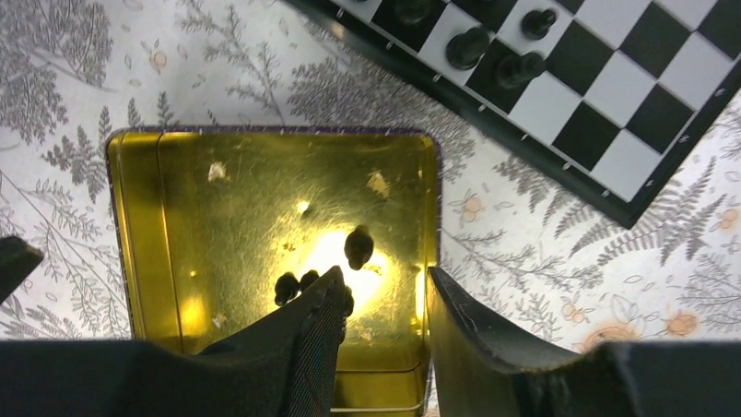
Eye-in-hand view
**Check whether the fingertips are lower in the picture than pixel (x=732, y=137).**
Yes.

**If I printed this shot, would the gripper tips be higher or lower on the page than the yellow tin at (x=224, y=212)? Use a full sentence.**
The gripper tips are lower in the shot.

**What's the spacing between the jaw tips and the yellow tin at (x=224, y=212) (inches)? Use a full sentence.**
The Euclidean distance from the gripper fingertips to the yellow tin at (x=224, y=212) is 6.0 inches.

